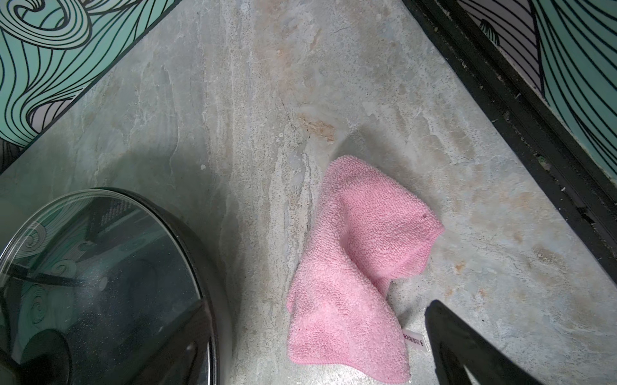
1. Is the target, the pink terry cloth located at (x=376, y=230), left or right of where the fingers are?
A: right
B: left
A
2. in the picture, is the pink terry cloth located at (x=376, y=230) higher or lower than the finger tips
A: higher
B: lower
A
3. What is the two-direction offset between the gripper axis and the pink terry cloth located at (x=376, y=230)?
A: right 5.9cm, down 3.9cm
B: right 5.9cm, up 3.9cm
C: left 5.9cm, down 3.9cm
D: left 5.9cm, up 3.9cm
A
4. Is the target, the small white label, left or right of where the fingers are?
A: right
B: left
A
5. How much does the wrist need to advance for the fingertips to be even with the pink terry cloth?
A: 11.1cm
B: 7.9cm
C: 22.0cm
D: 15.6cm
A
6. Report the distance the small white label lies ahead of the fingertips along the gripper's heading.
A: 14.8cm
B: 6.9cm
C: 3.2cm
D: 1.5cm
B
